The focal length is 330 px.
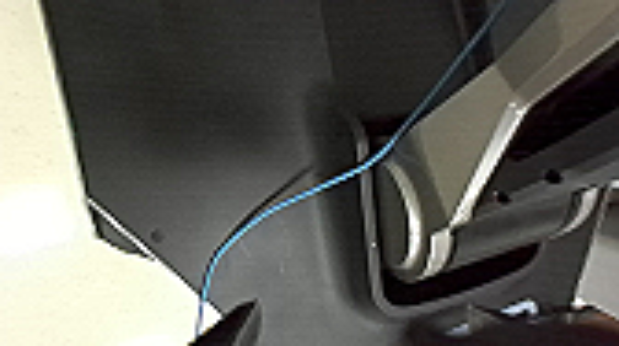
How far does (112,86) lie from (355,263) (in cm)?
25.8

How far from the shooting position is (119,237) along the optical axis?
0.281 meters

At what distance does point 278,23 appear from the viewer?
301 mm

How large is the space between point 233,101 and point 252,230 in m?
0.114

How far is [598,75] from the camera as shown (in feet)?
0.562

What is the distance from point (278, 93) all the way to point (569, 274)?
1.353 ft

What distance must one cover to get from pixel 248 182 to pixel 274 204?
30 mm

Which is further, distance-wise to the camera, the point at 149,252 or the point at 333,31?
the point at 333,31

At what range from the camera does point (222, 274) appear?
28.9 centimetres

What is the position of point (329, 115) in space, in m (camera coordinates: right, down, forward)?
(0.019, -0.053, 0.311)

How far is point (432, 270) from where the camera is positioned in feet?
0.846

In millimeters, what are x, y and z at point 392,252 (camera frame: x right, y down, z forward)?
(69, 66, 277)

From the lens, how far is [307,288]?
307mm

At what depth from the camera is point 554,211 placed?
27.9cm

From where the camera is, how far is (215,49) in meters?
0.288

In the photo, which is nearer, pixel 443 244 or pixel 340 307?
pixel 443 244

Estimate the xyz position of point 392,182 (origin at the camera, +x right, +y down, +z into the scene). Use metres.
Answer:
(0.066, 0.007, 0.268)

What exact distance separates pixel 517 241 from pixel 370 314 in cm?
14.7

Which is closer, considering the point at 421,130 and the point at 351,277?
the point at 421,130

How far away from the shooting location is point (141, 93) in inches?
10.78

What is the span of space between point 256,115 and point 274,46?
0.066m
